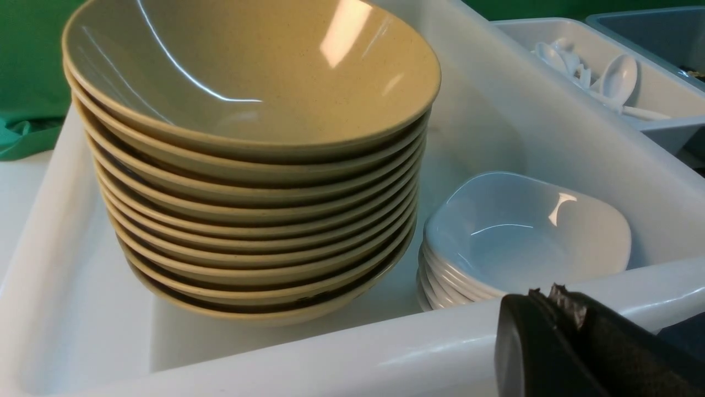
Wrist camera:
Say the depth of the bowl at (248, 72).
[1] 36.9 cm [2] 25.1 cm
[1]
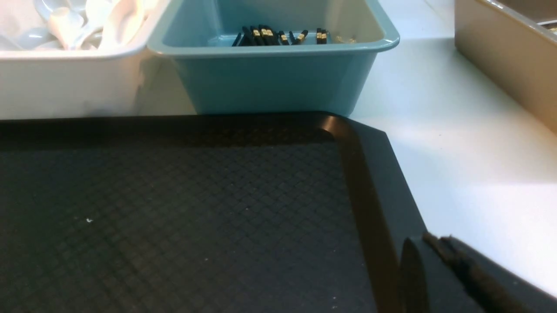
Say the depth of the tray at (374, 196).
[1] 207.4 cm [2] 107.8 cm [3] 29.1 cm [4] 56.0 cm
[3]
